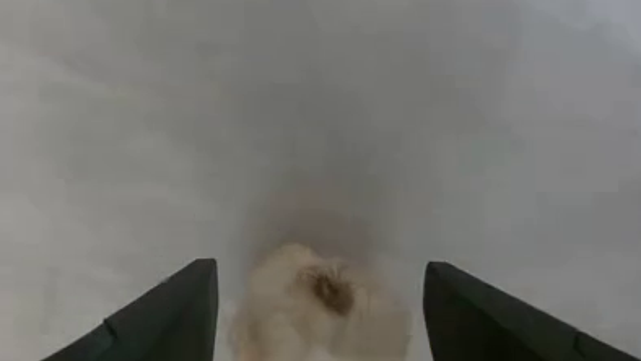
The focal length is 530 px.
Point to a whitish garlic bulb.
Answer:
(319,330)

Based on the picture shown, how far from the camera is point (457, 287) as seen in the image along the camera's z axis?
93 mm

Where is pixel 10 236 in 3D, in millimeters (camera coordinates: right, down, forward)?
(-76, 14, 122)

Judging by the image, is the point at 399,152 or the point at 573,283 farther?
the point at 573,283

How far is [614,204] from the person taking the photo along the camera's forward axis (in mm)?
132

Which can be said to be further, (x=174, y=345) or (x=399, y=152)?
(x=399, y=152)

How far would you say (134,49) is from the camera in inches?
4.15

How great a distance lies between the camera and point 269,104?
113 millimetres

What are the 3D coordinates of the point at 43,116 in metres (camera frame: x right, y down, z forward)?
(-0.060, -0.014, 0.110)

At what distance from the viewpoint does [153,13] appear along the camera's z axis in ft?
0.34

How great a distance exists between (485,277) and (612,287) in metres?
0.04

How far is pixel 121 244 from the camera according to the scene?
0.13 metres

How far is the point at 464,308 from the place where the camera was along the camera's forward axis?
0.293 feet

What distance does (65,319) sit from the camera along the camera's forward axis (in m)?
0.14

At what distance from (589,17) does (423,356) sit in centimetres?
9.6

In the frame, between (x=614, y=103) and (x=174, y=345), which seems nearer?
(x=174, y=345)

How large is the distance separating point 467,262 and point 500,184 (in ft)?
0.07
